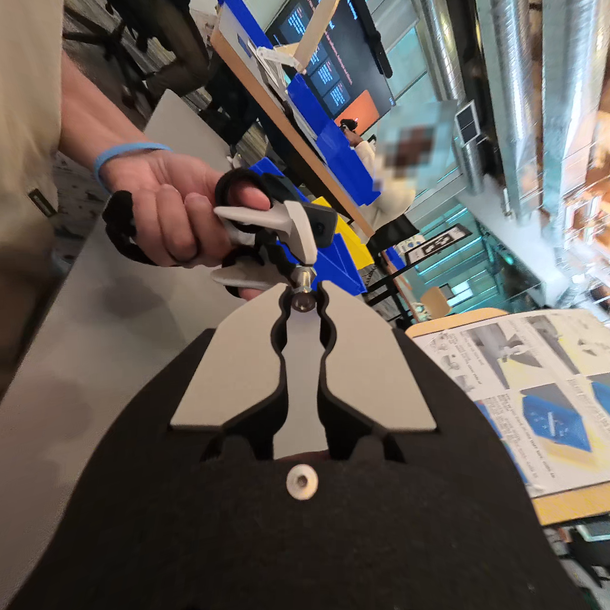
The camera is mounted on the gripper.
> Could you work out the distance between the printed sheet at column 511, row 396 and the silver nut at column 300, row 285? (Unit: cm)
50.4 centimetres
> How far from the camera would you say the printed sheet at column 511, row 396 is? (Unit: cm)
44.6 centimetres
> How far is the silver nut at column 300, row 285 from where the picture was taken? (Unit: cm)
13.9 centimetres
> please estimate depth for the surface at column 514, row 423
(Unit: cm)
42.3 centimetres
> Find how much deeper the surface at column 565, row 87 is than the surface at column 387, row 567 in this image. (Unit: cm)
236.0 centimetres
